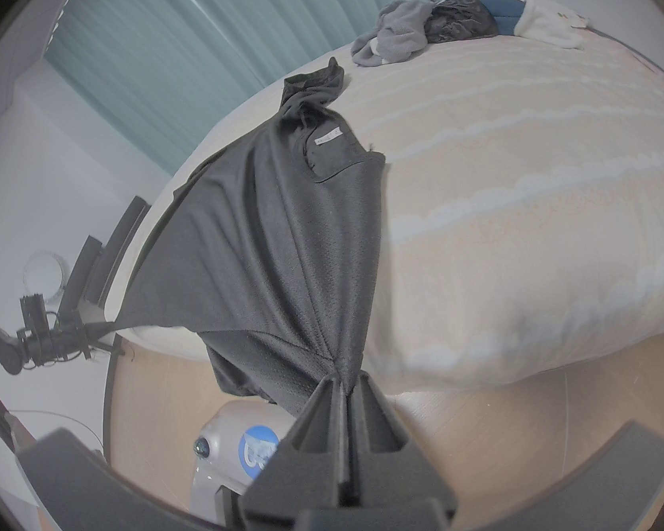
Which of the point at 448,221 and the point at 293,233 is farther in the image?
the point at 293,233

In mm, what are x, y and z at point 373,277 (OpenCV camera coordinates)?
(22, 7, 107)

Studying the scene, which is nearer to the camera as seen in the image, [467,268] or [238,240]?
[467,268]

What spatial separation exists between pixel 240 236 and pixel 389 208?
0.415 feet

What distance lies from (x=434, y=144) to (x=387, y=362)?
0.518 ft

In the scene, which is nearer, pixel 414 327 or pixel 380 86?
pixel 414 327

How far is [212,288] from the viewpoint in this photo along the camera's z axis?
6.78 inches

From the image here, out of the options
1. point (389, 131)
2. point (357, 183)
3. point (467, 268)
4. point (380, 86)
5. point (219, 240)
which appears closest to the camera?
point (467, 268)

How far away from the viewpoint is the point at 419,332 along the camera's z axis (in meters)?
0.09

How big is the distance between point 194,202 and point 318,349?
296 mm

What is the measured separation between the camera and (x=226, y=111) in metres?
1.41

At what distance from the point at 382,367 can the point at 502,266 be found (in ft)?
0.27

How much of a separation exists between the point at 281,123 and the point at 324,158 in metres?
0.12

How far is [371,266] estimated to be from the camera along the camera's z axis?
108 millimetres

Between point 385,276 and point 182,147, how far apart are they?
2590 mm

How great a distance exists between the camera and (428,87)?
0.18 meters

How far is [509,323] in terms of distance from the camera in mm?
73

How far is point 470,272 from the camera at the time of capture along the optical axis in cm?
8.7

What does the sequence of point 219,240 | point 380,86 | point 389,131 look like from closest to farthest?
point 389,131
point 219,240
point 380,86

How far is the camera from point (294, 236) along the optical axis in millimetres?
140

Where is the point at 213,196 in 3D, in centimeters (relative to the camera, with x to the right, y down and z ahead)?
(-15.8, -9.1, 24.4)

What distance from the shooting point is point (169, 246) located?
262 mm

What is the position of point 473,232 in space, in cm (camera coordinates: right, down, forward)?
(7.4, -1.8, 9.4)
